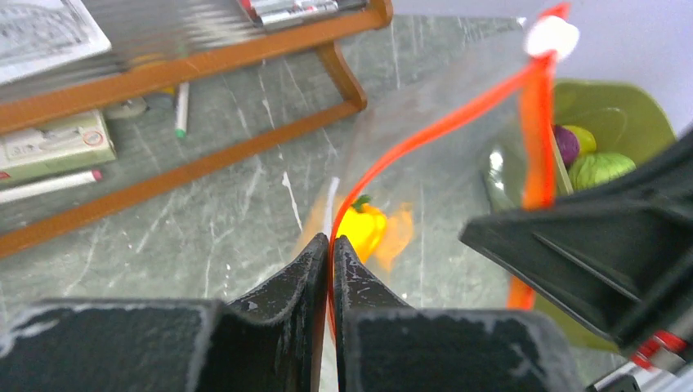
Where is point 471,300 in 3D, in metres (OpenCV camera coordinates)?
(0.186, 0.153, 0.522)

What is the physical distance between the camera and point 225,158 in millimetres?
444

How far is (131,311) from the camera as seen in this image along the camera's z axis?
3.4 cm

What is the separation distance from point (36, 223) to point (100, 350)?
0.439 meters

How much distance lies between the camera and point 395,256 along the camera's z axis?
50.4 centimetres

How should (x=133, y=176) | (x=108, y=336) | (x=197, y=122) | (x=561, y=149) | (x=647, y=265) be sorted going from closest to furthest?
(x=108, y=336), (x=647, y=265), (x=133, y=176), (x=197, y=122), (x=561, y=149)

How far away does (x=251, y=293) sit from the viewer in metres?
0.085

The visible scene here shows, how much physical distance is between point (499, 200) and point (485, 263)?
3.99 inches

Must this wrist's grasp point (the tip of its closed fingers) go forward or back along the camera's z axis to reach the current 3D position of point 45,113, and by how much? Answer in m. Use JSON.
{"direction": "forward", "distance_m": 0.117}

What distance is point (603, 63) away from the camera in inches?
26.75

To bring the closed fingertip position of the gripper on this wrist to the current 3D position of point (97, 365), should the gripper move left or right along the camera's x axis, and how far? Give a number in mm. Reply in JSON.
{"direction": "left", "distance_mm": 16}

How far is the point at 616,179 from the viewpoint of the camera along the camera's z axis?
0.535ft

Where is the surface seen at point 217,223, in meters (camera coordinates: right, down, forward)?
(-0.159, 0.031, 0.437)

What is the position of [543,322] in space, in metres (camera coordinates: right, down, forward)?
(0.020, 0.012, 0.035)

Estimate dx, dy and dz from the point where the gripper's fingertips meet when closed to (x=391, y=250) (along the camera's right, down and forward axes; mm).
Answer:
(72, 57, 355)

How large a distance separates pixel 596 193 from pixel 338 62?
1.441 feet

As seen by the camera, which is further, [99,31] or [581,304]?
[99,31]

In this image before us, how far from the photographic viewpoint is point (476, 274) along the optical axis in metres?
0.540

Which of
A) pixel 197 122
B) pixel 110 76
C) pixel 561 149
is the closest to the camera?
pixel 110 76

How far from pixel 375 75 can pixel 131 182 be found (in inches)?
15.76

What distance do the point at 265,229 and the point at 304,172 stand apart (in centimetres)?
9.8

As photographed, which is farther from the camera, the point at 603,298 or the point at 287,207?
the point at 287,207

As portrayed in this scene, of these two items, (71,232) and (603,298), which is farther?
(71,232)

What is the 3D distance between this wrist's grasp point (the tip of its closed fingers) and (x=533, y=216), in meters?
0.097

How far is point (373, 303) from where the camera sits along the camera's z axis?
8.1 cm

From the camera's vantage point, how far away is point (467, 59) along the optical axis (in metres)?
0.677

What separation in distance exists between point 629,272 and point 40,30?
0.427 metres
